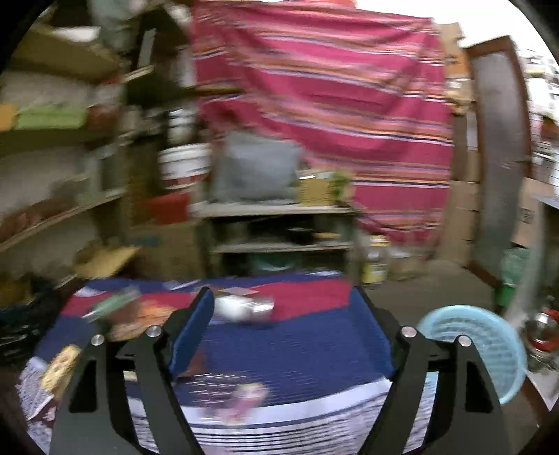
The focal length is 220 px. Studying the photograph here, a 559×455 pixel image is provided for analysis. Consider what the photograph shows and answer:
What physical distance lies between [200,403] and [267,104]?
1.336 m

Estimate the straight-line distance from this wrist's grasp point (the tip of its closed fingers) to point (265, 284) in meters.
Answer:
0.341

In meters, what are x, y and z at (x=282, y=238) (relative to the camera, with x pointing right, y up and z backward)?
(0.015, -0.041, -1.116)

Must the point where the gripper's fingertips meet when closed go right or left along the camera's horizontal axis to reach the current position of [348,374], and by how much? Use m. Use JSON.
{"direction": "right", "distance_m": 0.094}

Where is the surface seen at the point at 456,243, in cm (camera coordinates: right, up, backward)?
(145.4, -11.2, -131.8)

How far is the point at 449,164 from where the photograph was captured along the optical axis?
1.214m

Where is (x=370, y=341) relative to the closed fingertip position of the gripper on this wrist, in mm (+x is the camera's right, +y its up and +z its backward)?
(39, -12, 50)

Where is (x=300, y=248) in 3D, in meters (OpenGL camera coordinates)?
(0.102, -0.089, -1.032)

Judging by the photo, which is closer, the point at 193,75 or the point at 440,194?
the point at 193,75

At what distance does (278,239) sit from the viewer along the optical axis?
43.93 inches

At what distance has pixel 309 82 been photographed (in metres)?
1.046

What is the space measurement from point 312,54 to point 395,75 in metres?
0.563

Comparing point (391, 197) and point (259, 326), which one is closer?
point (259, 326)

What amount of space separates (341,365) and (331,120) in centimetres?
125.4

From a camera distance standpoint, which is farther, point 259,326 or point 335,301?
point 335,301

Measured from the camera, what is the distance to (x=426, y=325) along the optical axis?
0.280 metres

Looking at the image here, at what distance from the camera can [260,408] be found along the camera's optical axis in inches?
7.78

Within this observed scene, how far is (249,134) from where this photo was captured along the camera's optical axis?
990 millimetres

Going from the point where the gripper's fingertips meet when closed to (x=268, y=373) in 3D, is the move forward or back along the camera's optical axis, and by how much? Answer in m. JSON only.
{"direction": "forward", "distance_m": 0.124}

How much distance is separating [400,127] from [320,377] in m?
1.485

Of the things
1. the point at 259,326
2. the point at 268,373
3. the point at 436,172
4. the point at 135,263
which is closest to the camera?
the point at 268,373

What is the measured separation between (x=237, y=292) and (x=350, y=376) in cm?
24.8

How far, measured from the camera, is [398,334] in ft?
0.223

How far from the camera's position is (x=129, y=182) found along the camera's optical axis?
0.828 m

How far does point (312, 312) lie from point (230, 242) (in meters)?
0.779

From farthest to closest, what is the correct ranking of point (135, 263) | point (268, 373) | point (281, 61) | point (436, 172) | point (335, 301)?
point (436, 172)
point (281, 61)
point (135, 263)
point (335, 301)
point (268, 373)

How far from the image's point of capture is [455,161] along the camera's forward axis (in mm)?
1217
